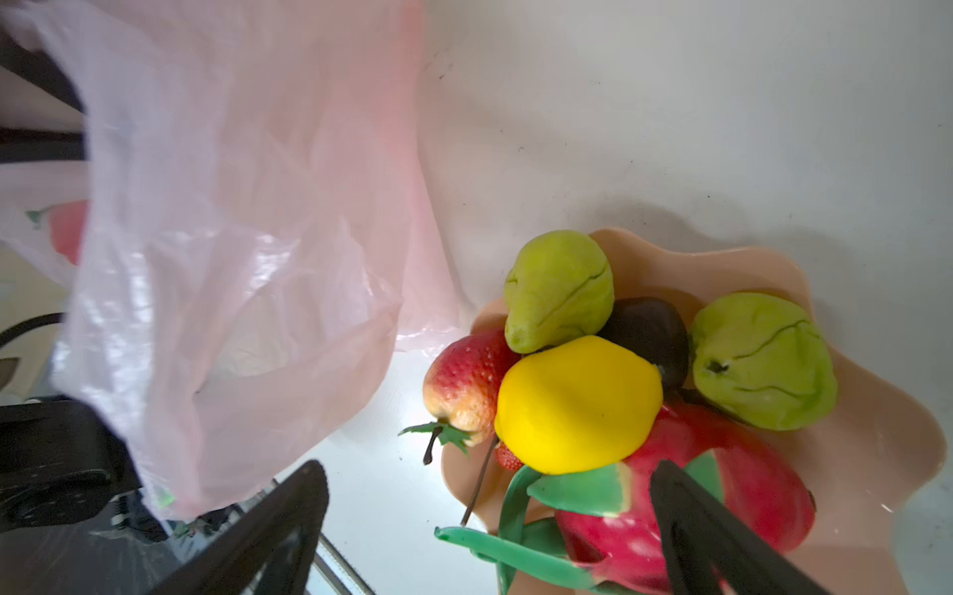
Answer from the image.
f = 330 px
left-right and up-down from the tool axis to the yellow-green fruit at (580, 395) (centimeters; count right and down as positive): (4.6, 2.2)
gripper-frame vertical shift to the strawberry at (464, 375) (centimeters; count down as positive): 3.9
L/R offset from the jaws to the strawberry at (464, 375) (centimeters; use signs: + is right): -1.0
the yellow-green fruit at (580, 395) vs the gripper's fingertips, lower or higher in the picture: higher
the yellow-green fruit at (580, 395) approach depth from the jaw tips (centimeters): 5.5
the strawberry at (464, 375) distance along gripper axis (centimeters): 8.8
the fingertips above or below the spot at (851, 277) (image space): below
